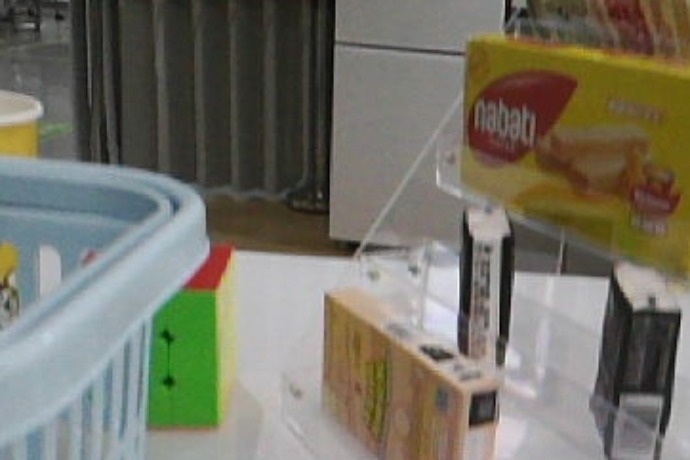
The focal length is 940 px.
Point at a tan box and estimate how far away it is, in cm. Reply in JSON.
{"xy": [399, 386], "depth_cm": 50.5}
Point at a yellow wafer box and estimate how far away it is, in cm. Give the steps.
Pixel: (633, 151)
Edge pixels: (596, 241), (622, 54)
Size in pixels = √((622 - 596)² + (241 - 54)²) = 189 px
True size ≈ 9.4 cm
Distance = focal length × true size / size in pixels = 940 × 9.4 / 189 = 46.8 cm
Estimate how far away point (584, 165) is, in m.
0.490
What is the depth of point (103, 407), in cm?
32.8
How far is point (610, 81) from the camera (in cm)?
46.4
